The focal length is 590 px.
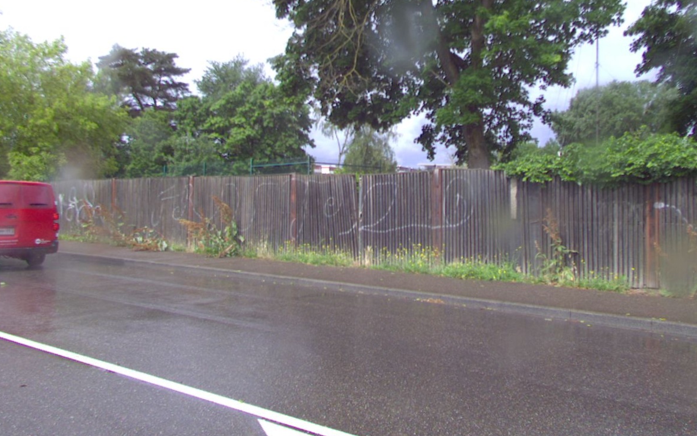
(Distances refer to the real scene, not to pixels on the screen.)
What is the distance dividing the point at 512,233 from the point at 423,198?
2.00 m

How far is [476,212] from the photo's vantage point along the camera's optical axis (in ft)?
37.9

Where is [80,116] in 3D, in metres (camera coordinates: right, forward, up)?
(-11.67, 25.78, 4.32)

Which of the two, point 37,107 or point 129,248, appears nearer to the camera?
point 129,248

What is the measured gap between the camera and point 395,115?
832 inches

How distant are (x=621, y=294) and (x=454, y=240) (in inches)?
131

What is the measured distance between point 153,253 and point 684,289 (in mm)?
12595

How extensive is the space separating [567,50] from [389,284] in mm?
11162

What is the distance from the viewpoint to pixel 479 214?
11562 millimetres

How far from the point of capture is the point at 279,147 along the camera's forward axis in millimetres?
70780

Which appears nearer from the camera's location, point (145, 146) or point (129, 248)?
point (129, 248)

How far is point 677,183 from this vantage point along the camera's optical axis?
946 cm

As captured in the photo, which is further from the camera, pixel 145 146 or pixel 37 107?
pixel 145 146

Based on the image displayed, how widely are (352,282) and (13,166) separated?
1570 cm

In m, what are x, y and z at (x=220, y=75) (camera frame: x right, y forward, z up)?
(-16.33, 75.16, 17.67)

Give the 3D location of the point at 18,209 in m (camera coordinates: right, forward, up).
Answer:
(-6.49, 11.76, 0.17)

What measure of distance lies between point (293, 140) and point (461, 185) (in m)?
61.2

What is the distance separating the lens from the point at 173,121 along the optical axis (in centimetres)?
7266

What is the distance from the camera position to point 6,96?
2354 cm

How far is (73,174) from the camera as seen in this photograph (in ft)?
86.2

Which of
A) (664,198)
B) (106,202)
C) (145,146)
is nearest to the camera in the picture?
(664,198)

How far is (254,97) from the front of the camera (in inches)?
2799

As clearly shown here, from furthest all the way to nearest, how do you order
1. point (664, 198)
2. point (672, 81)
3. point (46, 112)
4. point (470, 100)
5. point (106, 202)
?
point (672, 81)
point (46, 112)
point (106, 202)
point (470, 100)
point (664, 198)
